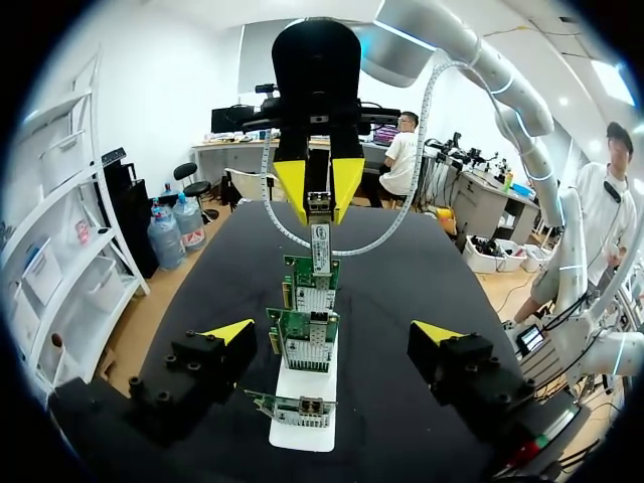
Give me the range from the camera to pixel (447, 107). [feet] A rough figure will do. Answer in JSON. -> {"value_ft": 7}
How far is pixel (502, 160) from me, looking through this camera, in feet? A rough figure will do. Answer in JSON. -> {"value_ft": 7}
How long would a straight line from pixel (443, 232) to pixel (425, 78) be, in feet? A rough figure will do. Answer in JSON. -> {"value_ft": 9}
What depth does the camera see pixel (425, 78) at, in feet? A rough figure will do. Answer in JSON. -> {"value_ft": 7}
Which one is closer to the lens, pixel (441, 210) or pixel (443, 232), in this image? Answer in JSON. -> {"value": "pixel (443, 232)"}
